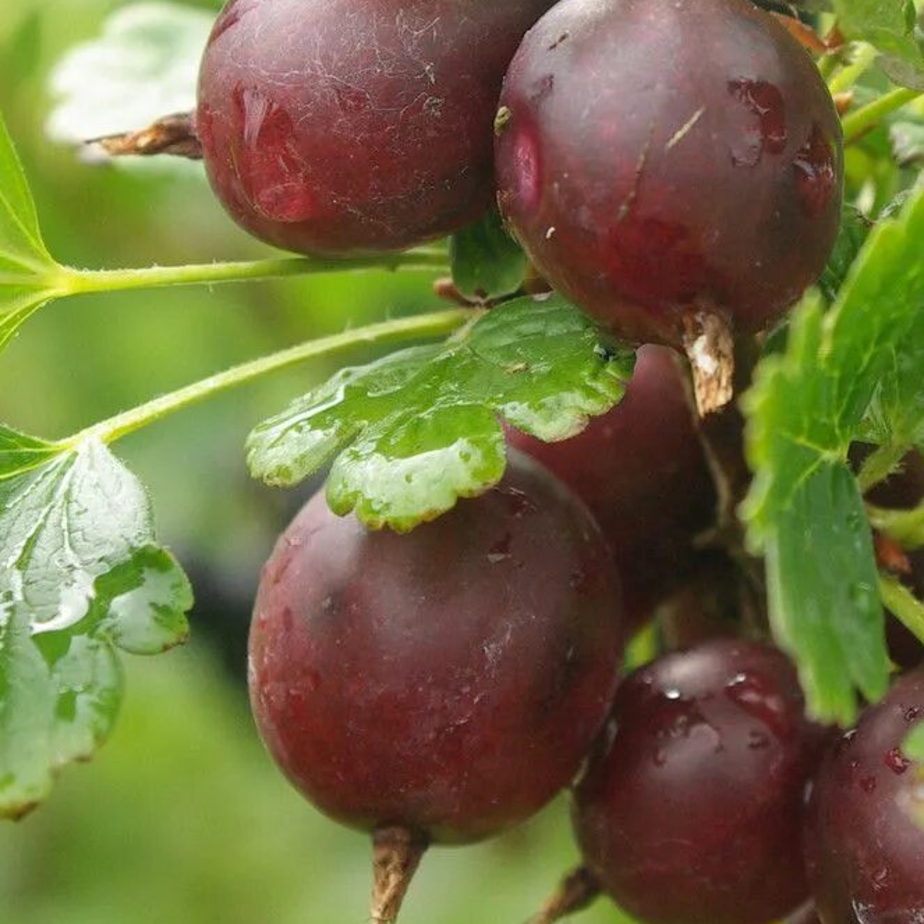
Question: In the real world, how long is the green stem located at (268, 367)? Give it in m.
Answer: about 0.021 metres

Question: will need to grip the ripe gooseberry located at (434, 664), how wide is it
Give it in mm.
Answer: about 18 millimetres

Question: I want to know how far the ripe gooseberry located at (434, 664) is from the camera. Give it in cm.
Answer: about 12.8 centimetres

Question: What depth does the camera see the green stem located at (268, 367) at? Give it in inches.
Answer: about 5.5 inches

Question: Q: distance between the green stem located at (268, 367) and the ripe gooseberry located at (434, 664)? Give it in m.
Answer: about 0.019 metres

